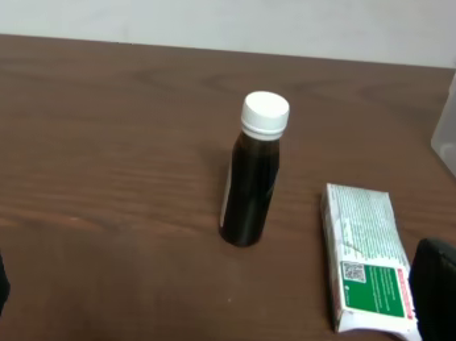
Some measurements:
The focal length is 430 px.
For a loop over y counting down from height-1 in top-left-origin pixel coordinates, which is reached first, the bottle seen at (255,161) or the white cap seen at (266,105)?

the bottle

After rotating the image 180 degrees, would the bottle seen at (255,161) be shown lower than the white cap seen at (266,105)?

no

